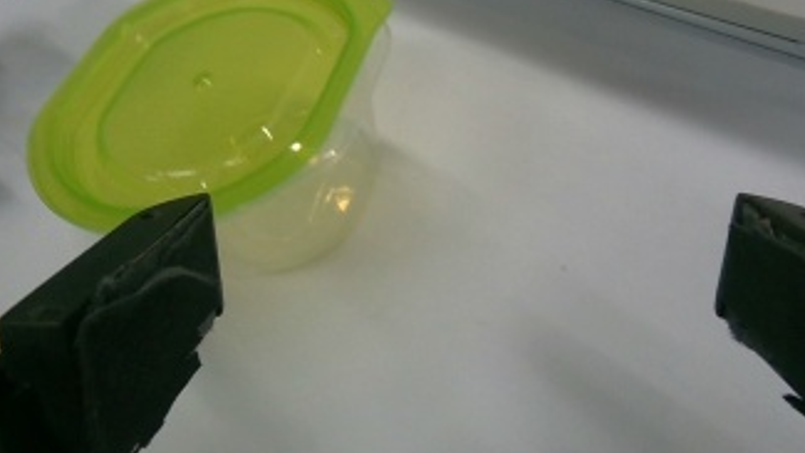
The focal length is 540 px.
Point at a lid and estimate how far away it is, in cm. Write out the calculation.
Location: (191, 110)
Edges: (33, 181), (389, 3)
Size in pixels = sqrt((389 - 33)^2 + (181 - 3)^2) = 398 px
Physical size ≈ 11.2 cm
Distance from the camera = focal length * physical size / size in pixels = 540 * 11.2 / 398 = 15.2 cm
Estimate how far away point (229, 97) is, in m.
0.157
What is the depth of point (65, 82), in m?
0.174
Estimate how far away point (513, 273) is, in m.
0.166
